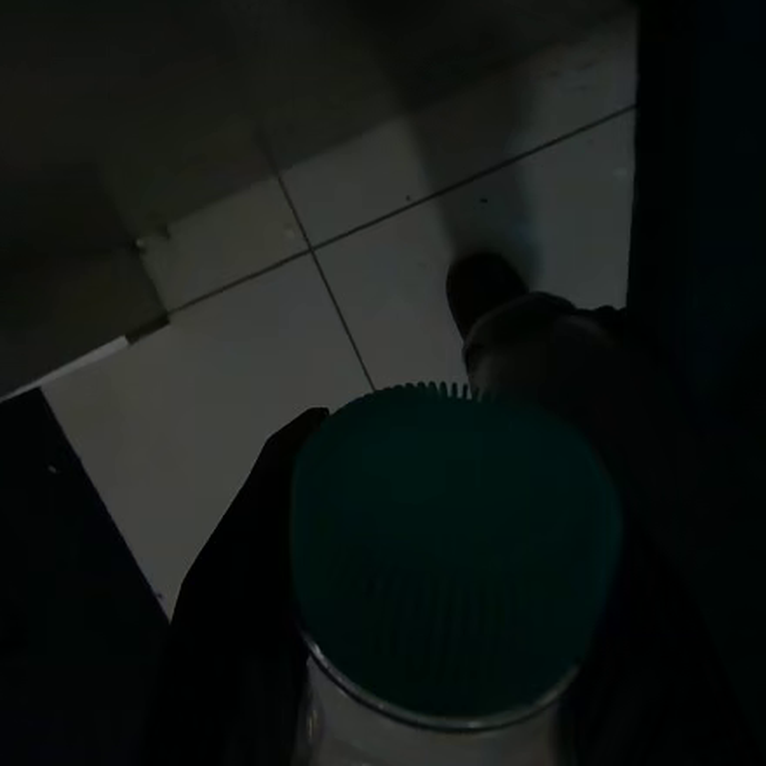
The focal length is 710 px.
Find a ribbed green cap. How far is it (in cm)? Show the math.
Location: (456, 517)
Opposite edges: (293, 522), (607, 585)
Size in pixels = √((607 - 293)² + (585 - 522)²) = 320 px
True size ≈ 3.1 cm
Distance from the camera = focal length · true size / size in pixels = 710 · 3.1 / 320 = 6.9 cm
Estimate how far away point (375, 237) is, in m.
0.644
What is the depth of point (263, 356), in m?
0.678
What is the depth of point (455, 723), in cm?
6.1
